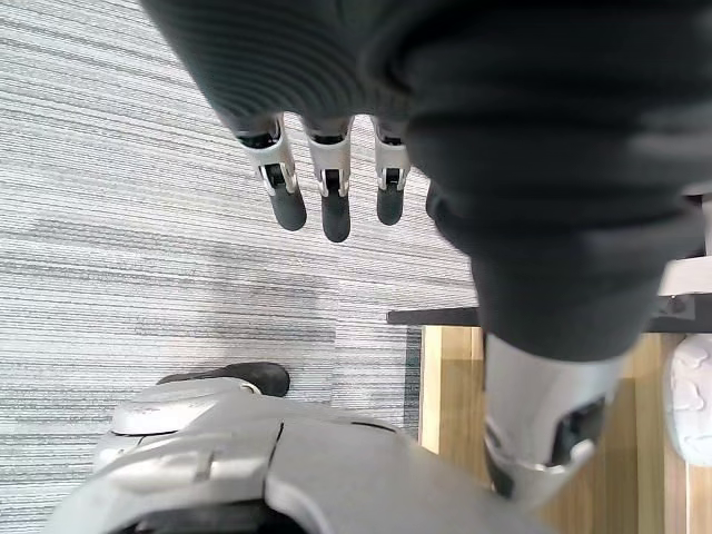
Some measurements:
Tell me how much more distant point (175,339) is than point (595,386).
41.6 cm

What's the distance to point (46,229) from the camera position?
43.6 cm

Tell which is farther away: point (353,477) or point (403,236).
point (403,236)

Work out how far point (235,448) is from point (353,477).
3.3 cm

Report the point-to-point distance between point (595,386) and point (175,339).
52.3 cm

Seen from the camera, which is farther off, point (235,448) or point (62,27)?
point (62,27)

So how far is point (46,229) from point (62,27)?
29.0 cm

